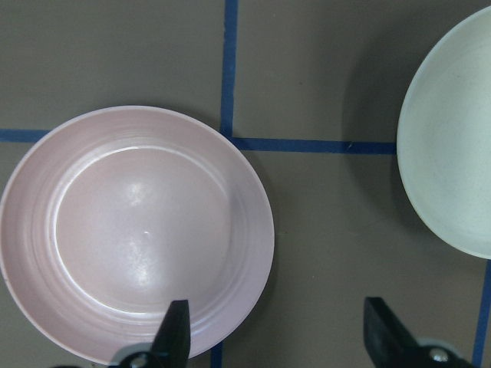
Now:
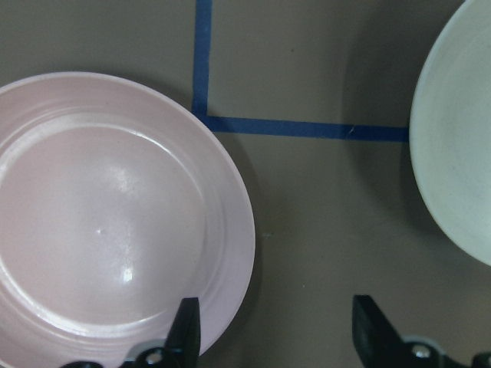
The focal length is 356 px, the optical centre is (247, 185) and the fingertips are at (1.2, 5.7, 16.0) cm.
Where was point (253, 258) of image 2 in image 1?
[272, 253]
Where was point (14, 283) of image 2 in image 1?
[72, 279]
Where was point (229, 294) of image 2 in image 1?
[252, 284]
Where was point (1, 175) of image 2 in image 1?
[63, 189]
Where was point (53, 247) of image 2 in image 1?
[104, 248]
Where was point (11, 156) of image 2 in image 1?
[73, 174]
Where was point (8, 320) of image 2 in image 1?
[66, 311]
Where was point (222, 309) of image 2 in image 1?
[246, 297]
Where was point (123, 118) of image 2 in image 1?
[165, 140]
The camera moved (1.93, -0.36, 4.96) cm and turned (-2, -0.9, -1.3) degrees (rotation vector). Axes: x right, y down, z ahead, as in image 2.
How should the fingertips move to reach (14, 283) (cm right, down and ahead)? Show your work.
Same point in image 1: (72, 279)
Lens distortion: small
Without the rotation = (72, 279) rotated by (2, 0.9, 1.3) degrees = (78, 261)
Parallax in x = 78 − 14 = 64 px
Pixels from centre = 78 − 247 = -169 px
Depth = (focal length × move right − pixels from centre × move ahead) / parallax = (356 × 1.93 − (-169) × 4.96) / 64 = (687.08 − (-838.24)) / 64 = 1525.32 / 64 = 23.8 cm
Right of the camera = (x − centre x) × depth / focal length = (14 − 247) × 23.8 / 356 = -15.6 cm
Down from the camera = (y − centre y) × depth / focal length = (283 − 185) × 23.8 / 356 = 6.6 cm
From the fingertips = (right, down, depth) − fingertips = (-15.6, 6.6, 23.8) − (1.2, 5.7, 16.0) = (-16.8, 0.9, 7.8) cm
Would the fingertips close on that exact spot? no
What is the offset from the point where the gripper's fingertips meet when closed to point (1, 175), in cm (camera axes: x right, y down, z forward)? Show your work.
Same point in image 1: (63, 189)
Lens distortion: small
Without the rotation = (63, 189) rotated by (2, 0.9, 1.3) degrees = (70, 173)
Parallax in x = 70 − 1 = 69 px
Pixels from centre = 70 − 247 = -177 px
Depth = (focal length × move right − pixels from centre × move ahead) / parallax = (356 × 1.93 − (-177) × 4.96) / 69 = (687.08 − (-877.92)) / 69 = 1565 / 69 = 22.7 cm
Right of the camera = (x − centre x) × depth / focal length = (1 − 247) × 22.7 / 356 = -15.7 cm
Down from the camera = (y − centre y) × depth / focal length = (175 − 185) × 22.7 / 356 = -0.6 cm
From the fingertips = (right, down, depth) − fingertips = (-15.7, -0.6, 22.7) − (1.2, 5.7, 16.0) = (-16.9, -6.3, 6.7) cm
Would the fingertips close on that exact spot? no
